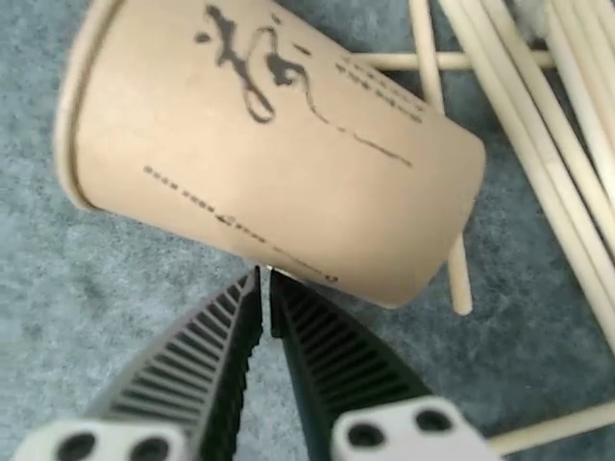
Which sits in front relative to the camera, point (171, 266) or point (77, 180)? Of point (171, 266) and point (77, 180), the camera is closer to point (77, 180).
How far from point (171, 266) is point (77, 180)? The Euclidean distance from point (77, 180) to point (171, 266) measures 5.2cm.
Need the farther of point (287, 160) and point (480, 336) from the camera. In terms of distance to the camera, between point (287, 160) and point (480, 336) the larger belongs to point (480, 336).
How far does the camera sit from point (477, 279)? Relative to the camera, point (477, 279) sits at a depth of 14.1cm.
